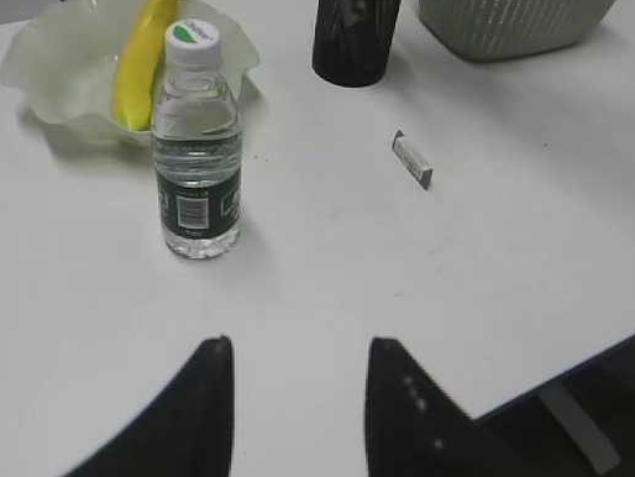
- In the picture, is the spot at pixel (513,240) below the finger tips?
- No.
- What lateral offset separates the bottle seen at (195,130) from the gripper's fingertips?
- Roughly 5.9 centimetres to the left.
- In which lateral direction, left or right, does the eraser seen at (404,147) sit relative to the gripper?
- Right, I think.
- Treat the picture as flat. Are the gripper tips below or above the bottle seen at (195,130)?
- In the picture, the gripper tips are below the bottle seen at (195,130).
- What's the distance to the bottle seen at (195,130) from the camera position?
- The bottle seen at (195,130) sits about 36.8 centimetres away.
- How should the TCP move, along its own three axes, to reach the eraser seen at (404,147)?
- The TCP reaches the eraser seen at (404,147) after a tool-frame translation of 9.9 centimetres to the right, 6.0 centimetres down and 42.3 centimetres forward.
